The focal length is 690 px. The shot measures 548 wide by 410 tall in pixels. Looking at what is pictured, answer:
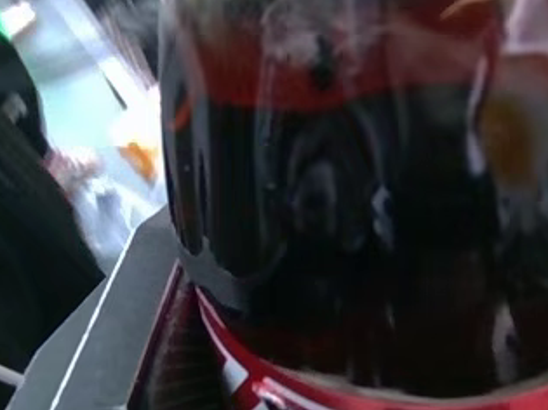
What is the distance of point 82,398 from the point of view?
0.060 m

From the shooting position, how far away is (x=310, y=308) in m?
0.058

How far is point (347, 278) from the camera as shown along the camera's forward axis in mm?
56

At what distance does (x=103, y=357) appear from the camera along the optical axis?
0.064 m

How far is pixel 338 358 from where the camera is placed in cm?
5.8

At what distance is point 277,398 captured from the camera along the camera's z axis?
0.064 metres

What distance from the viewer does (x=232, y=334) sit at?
0.210ft
